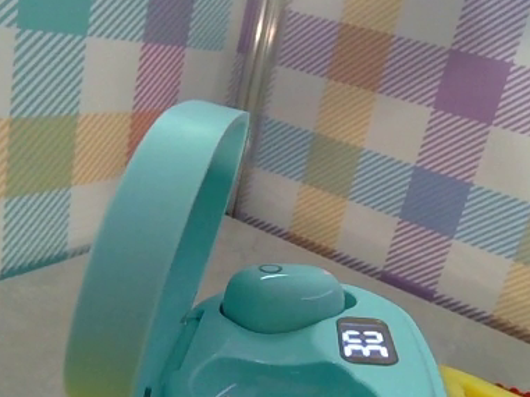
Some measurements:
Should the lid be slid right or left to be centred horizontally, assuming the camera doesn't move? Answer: right
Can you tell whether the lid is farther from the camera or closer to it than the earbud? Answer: closer
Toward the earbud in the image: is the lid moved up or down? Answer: down
